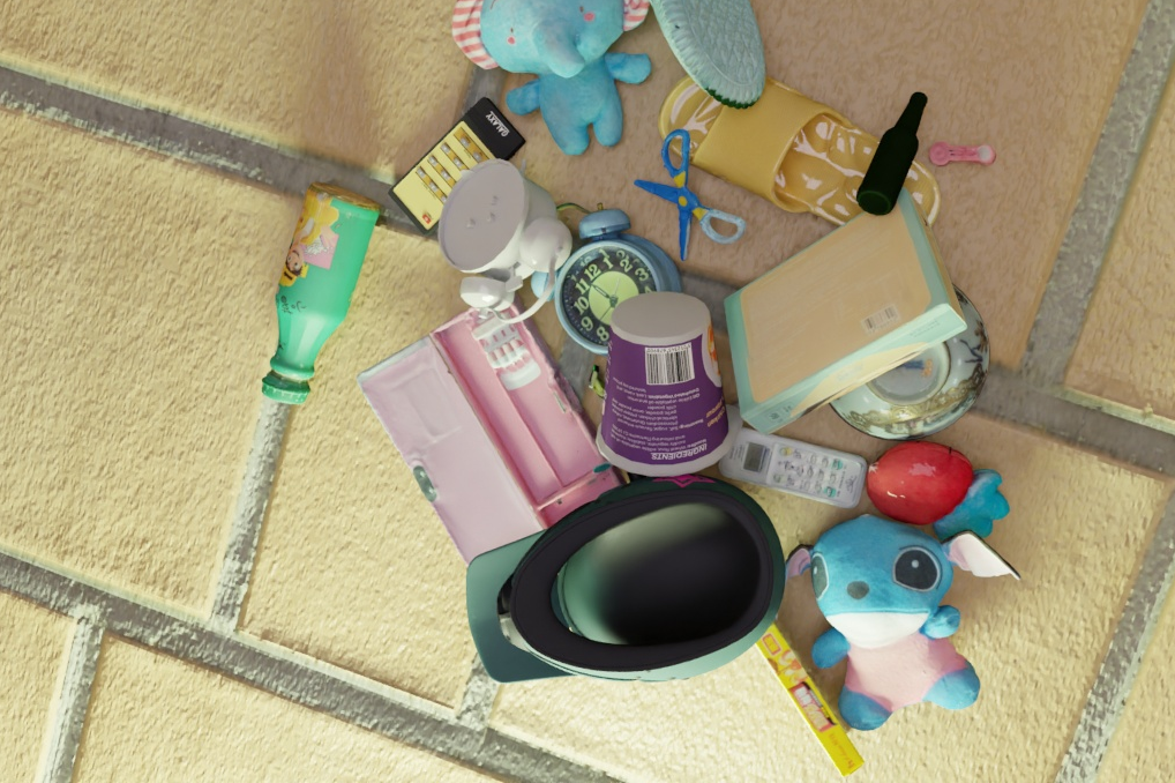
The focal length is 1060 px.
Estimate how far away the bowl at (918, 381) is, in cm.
92.1
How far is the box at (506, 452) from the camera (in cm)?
101.4
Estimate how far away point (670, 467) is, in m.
0.97
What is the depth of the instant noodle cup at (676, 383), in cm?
90.5
